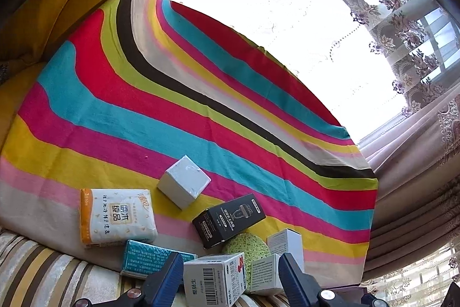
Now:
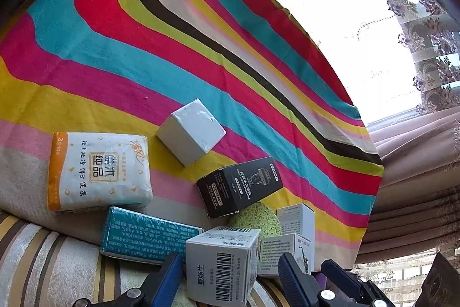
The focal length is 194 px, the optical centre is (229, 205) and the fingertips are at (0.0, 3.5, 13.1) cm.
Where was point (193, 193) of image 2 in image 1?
[190, 230]
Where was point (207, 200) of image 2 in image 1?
[201, 234]
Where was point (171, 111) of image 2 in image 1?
[166, 167]
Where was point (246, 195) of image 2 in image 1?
[230, 228]
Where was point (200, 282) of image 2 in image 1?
[194, 292]
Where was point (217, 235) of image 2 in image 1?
[207, 258]
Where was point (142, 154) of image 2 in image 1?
[147, 203]
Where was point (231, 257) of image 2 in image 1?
[213, 270]
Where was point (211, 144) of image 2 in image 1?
[198, 191]
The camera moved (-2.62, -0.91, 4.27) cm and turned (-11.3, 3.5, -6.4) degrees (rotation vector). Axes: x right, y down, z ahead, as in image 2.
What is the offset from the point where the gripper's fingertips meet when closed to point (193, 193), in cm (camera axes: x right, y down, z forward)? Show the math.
Match in image 1: (190, 230)
Lens distortion: small
With the camera's turn undone = (190, 230) rotated by (11.3, -3.5, 6.4) degrees = (177, 187)
Disparity in x = 177 - 193 = -16 px
Pixels from centre = 177 - 229 = -52 px
Depth = (focal length · move right - pixels from centre · move ahead) / disparity = (194 · (-2.62) - (-52) · 4.27) / (-16) = (-508.28 - (-222.04)) / (-16) = -286.24 / (-16) = 17.9 cm
Right of the camera = (x - centre x) · depth / focal length = (193 - 229) · 17.9 / 194 = -3.3 cm
Down from the camera = (y - centre y) · depth / focal length = (193 - 205) · 17.9 / 194 = -1.1 cm
From the fingertips = (right, down, depth) - fingertips = (-3.3, -1.1, 17.9) - (0.0, 3.5, 13.1) = (-3.3, -4.6, 4.8) cm
Is that point where the fingertips would close? no
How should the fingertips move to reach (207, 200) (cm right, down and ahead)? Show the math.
Match in image 1: (201, 234)
Lens distortion: small
With the camera's turn undone = (201, 234) rotated by (11.3, -3.5, 6.4) degrees = (188, 192)
Disparity in x = 188 - 207 = -19 px
Pixels from centre = 188 - 229 = -41 px
Depth = (focal length · move right - pixels from centre · move ahead) / disparity = (194 · (-2.62) - (-41) · 4.27) / (-19) = (-508.28 - (-175.07)) / (-19) = -333.21 / (-19) = 17.5 cm
Right of the camera = (x - centre x) · depth / focal length = (207 - 229) · 17.5 / 194 = -2.0 cm
Down from the camera = (y - centre y) · depth / focal length = (200 - 205) · 17.5 / 194 = -0.5 cm
From the fingertips = (right, down, depth) - fingertips = (-2.0, -0.5, 17.5) - (0.0, 3.5, 13.1) = (-2.0, -4.0, 4.4) cm
Is that point where the fingertips would close? no
